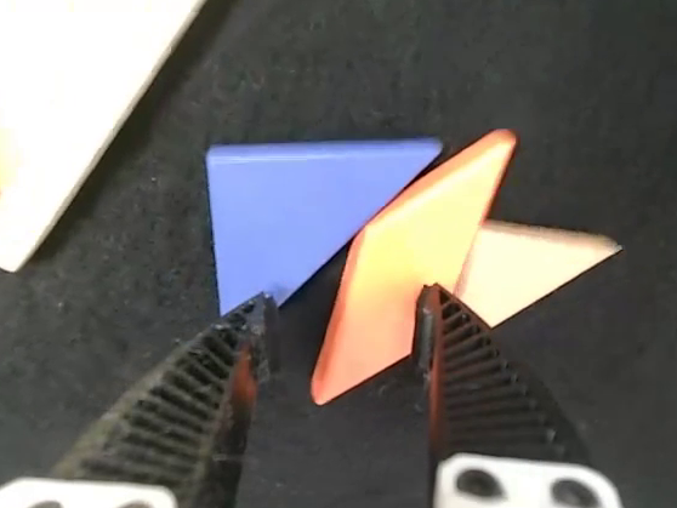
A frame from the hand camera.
What is the depth value of the spot at pixel (415, 116)?

12.2 centimetres.

Under 16 centimetres from the camera, the spot at pixel (180, 199)? (Y/N)

Y.

What's nearer the camera in this picture, the spot at pixel (425, 138) or the spot at pixel (193, 410)?

The spot at pixel (193, 410).

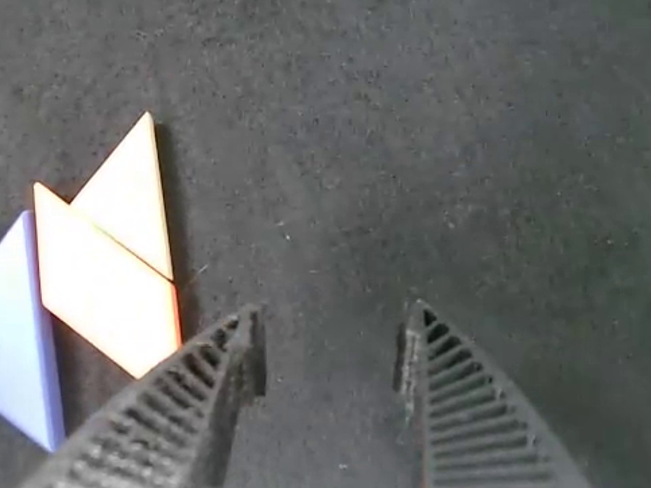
What is the depth value of the spot at pixel (445, 301)?

17.3 centimetres.

Under 9 centimetres from the camera, the spot at pixel (147, 189)? (Y/N)

N.

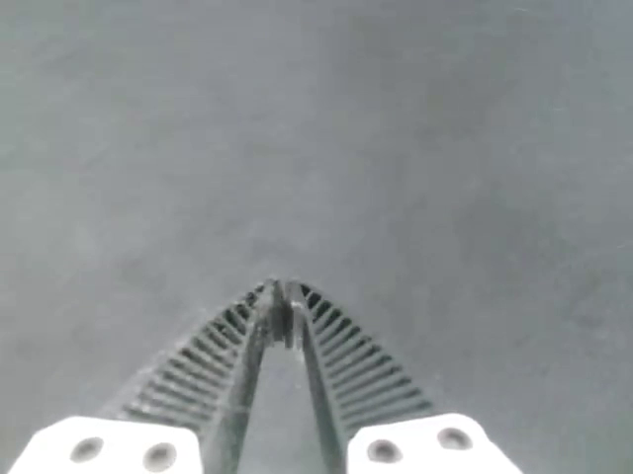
What is the depth value of the spot at pixel (366, 453)?

7.2 centimetres.

Under 30 centimetres from the camera, the spot at pixel (319, 248)? (Y/N)

Y.

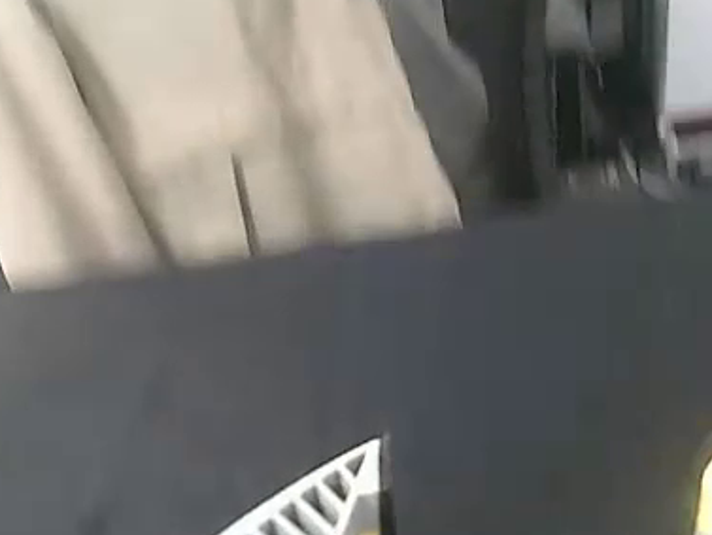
What is the depth value of the spot at pixel (210, 8)?

66.2 centimetres.

Under 60 centimetres from the camera, the spot at pixel (592, 456)? (Y/N)

Y.

